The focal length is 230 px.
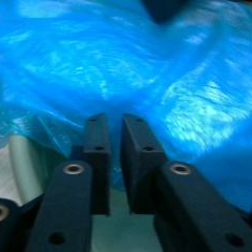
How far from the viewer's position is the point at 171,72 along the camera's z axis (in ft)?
0.464

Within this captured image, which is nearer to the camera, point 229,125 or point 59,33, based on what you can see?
point 229,125

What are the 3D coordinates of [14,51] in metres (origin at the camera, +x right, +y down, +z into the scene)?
(-0.065, -0.043, 0.124)

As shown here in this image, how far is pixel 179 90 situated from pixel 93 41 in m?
0.064

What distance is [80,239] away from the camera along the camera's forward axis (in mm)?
46

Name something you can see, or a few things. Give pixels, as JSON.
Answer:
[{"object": "bin wall", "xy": [22, 162]}]

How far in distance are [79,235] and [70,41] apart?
0.128 m

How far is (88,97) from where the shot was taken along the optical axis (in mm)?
118

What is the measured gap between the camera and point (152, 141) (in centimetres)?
8.3

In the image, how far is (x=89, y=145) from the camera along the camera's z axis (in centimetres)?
7.9

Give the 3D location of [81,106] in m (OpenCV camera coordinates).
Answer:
(-0.023, -0.010, 0.114)

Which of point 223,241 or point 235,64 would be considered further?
point 235,64

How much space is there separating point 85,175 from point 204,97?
0.092 metres

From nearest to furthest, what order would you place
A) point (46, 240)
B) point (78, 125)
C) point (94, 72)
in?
point (46, 240), point (78, 125), point (94, 72)

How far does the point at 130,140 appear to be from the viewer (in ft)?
0.282

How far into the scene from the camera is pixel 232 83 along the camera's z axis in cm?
14.0

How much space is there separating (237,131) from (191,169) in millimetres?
57

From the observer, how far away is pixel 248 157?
0.382ft
